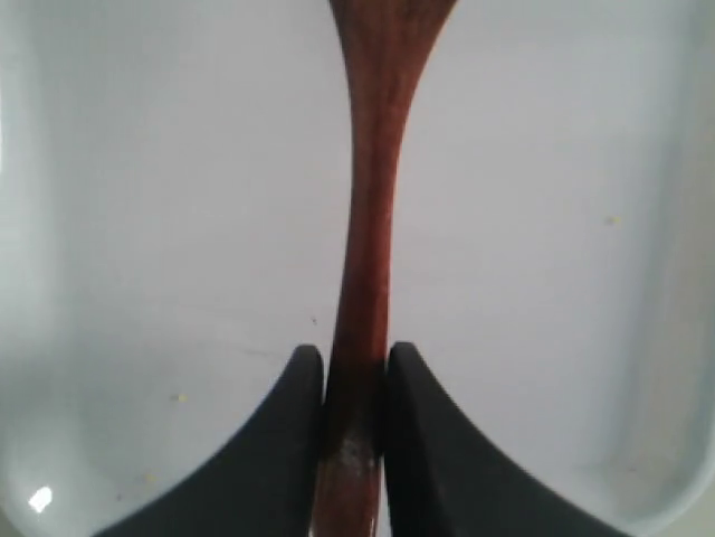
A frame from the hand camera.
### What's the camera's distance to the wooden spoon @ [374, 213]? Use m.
Around 0.107 meters.

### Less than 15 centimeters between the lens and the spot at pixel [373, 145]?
yep

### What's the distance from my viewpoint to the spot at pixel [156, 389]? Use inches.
It's roughly 5.9 inches from the lens.

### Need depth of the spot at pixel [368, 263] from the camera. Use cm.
About 10.7 centimeters.

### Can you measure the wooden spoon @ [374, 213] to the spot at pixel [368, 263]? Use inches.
~0.4 inches

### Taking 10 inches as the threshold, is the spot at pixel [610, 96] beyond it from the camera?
nope

